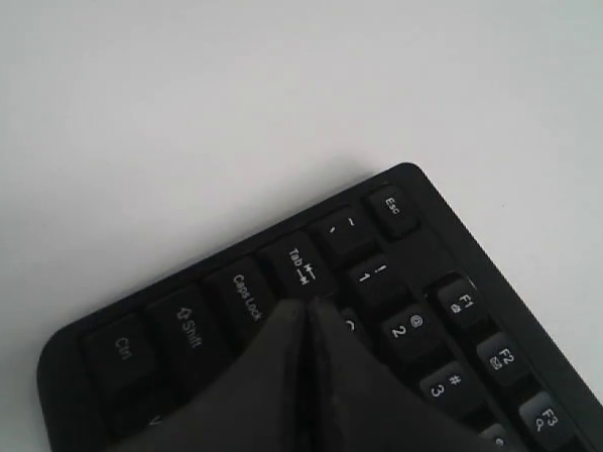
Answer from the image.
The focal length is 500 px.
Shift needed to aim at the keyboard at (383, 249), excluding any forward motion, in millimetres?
27 millimeters to the right and 8 millimeters up

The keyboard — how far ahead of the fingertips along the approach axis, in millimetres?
approx. 48 millimeters

